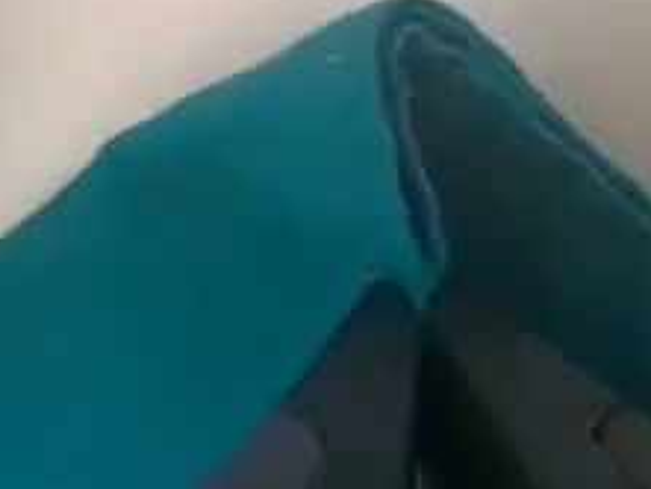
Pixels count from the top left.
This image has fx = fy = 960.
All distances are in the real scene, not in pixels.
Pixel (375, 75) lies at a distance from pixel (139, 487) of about 9.5 cm.
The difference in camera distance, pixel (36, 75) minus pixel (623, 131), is 4.2 cm.
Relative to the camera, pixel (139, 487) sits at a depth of 17.3 cm.
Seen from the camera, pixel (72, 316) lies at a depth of 16.9 cm.
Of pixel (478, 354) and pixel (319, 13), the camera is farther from pixel (319, 13).
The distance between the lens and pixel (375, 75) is 11.5 cm.
